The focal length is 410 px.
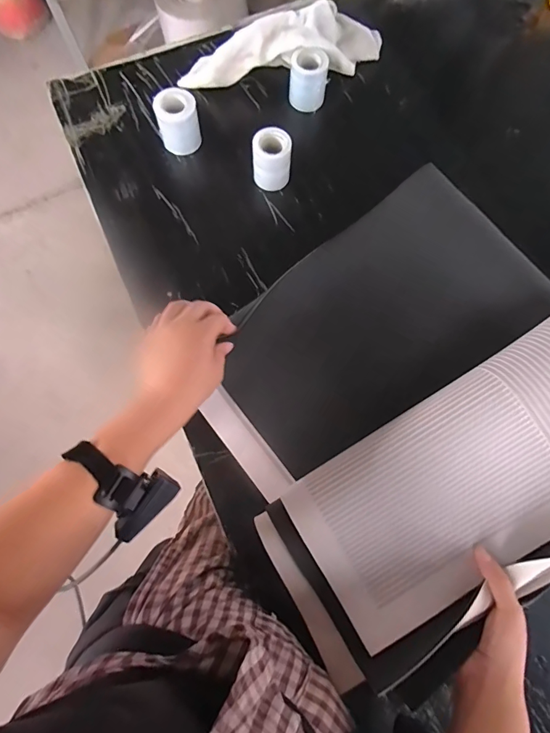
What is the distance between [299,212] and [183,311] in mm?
291

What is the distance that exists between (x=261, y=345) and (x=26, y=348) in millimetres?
1256

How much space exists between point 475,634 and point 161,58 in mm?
902

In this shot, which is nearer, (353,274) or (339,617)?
(339,617)

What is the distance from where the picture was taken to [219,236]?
0.60 meters

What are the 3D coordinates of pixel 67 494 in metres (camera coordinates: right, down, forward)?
(-0.172, 0.106, 0.341)

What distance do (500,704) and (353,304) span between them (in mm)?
431

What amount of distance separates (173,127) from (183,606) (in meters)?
0.61

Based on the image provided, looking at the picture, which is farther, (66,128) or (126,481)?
(66,128)

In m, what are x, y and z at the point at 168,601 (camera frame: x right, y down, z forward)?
(-0.101, 0.221, 0.387)

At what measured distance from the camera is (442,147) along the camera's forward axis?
657mm

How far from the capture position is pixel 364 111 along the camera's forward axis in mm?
679

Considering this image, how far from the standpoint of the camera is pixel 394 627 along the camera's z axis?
0.40 meters

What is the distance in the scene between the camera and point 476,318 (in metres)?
0.53

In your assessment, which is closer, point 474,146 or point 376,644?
point 376,644

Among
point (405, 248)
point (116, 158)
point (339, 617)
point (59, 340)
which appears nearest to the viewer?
point (339, 617)

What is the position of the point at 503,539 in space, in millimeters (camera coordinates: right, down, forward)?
(234, 177, 422)

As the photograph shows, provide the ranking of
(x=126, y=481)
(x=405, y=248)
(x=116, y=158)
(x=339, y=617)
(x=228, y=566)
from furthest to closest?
(x=116, y=158), (x=405, y=248), (x=228, y=566), (x=339, y=617), (x=126, y=481)

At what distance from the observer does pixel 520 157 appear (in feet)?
2.15

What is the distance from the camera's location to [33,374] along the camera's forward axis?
4.631 feet

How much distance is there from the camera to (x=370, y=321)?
21.72 inches

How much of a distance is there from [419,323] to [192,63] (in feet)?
1.87

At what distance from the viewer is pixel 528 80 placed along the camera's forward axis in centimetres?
68.6
